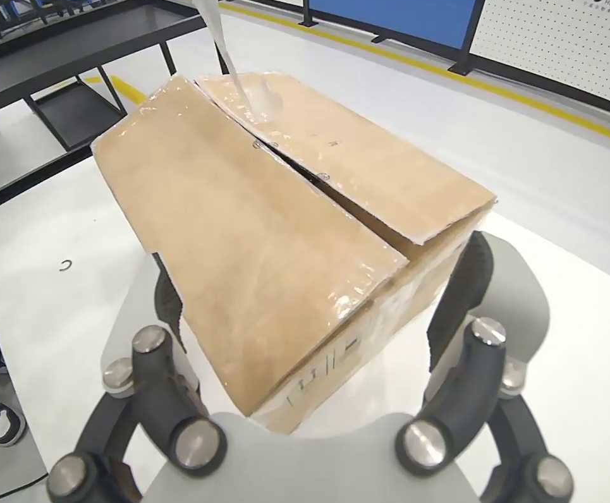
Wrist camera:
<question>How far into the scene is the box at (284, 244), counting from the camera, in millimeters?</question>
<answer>187 millimeters</answer>
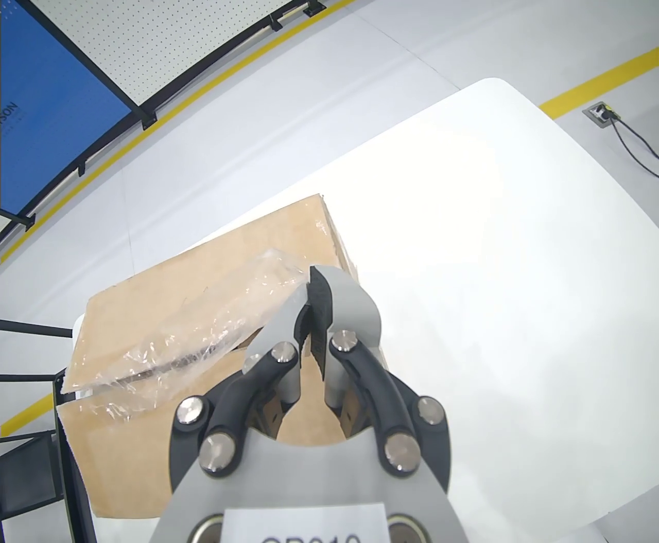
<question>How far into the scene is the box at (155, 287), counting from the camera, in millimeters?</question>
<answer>253 millimeters</answer>
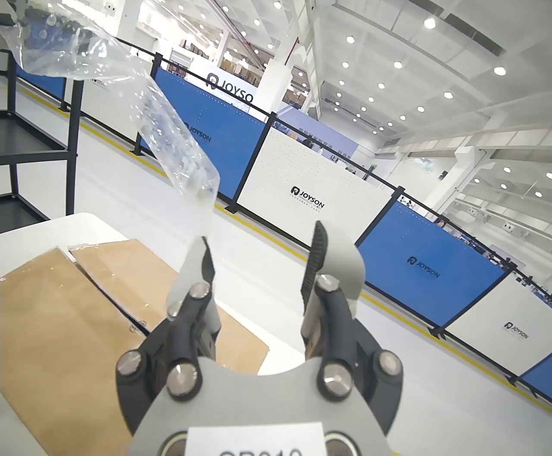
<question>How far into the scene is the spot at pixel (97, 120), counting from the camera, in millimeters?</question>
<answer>2683 millimeters</answer>
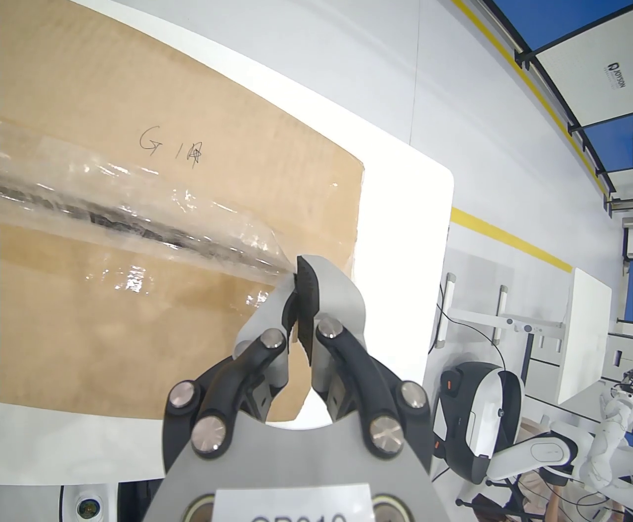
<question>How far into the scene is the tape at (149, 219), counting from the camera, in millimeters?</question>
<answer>129 millimeters</answer>
